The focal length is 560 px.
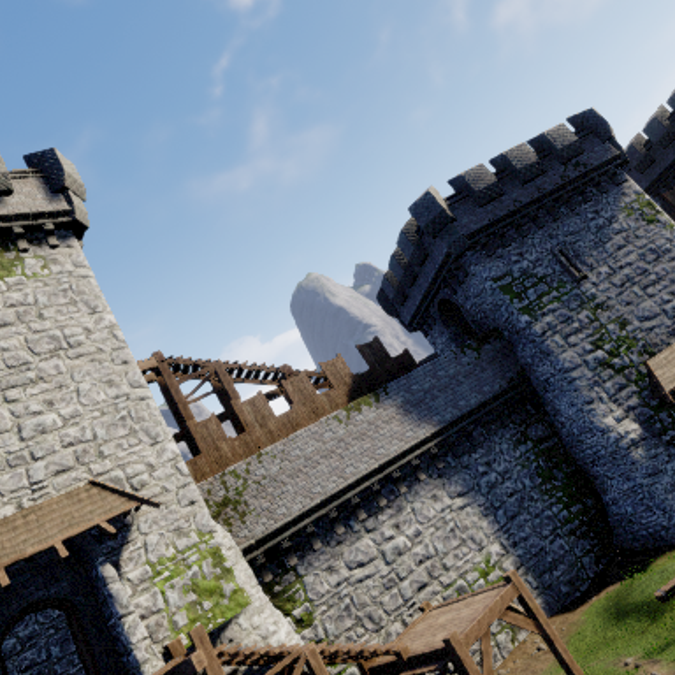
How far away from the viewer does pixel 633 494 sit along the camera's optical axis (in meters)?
23.0

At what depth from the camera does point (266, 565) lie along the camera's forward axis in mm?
19285

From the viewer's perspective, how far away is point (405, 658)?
51.0 feet

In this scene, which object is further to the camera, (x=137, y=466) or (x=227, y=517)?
(x=227, y=517)

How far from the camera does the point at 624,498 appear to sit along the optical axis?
23205 mm

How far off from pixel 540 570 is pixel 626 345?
9991 millimetres

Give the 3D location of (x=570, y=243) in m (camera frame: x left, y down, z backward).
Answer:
(-10.73, -4.47, -26.64)

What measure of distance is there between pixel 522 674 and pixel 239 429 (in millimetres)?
12779

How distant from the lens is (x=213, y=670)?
1302 centimetres

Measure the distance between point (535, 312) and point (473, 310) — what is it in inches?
134

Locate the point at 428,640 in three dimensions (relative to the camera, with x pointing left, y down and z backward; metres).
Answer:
(-2.36, 8.04, -15.96)

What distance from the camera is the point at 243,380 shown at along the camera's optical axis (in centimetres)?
2474

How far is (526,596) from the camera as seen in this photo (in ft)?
52.9

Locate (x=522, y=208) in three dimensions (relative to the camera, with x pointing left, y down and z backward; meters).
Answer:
(-8.61, -6.14, -26.56)

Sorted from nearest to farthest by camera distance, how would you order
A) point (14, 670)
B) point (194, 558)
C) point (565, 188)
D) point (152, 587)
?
point (152, 587) < point (194, 558) < point (14, 670) < point (565, 188)

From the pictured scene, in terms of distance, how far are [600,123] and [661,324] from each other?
10461 millimetres

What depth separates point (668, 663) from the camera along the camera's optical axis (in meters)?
15.4

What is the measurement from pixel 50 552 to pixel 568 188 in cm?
2574

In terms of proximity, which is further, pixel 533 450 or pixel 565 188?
pixel 565 188

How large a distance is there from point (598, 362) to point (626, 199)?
890 cm

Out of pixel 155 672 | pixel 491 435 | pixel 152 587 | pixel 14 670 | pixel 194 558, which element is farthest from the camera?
pixel 491 435

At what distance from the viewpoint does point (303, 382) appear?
23.1m

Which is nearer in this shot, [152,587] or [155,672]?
[155,672]
